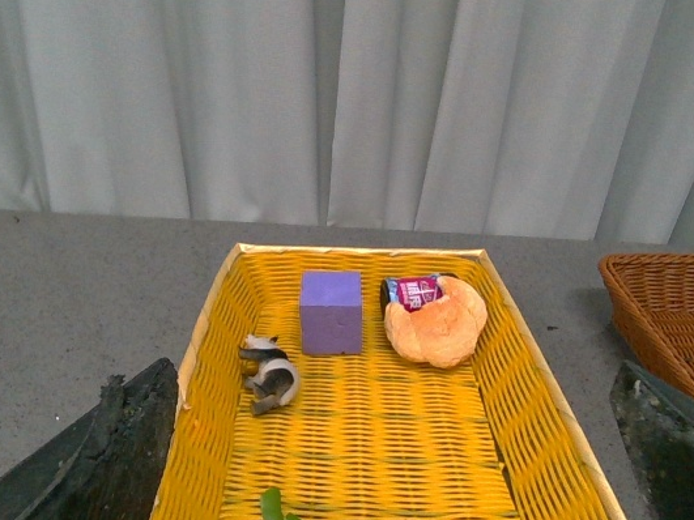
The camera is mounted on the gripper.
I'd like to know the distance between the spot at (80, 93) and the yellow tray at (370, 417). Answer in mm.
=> About 539 millimeters.
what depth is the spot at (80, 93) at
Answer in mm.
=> About 655 millimeters.
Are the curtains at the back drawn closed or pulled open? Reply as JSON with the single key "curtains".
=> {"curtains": "closed"}
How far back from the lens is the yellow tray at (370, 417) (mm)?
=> About 433 millimeters.
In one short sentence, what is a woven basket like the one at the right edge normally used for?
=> It is normally used for holding or carrying things.
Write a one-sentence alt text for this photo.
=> A yellow woven basket holding a purple block, a small animal figurine and a few other items sits on a grey surface in front of pale curtains.
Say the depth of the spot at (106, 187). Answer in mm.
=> About 720 millimeters.
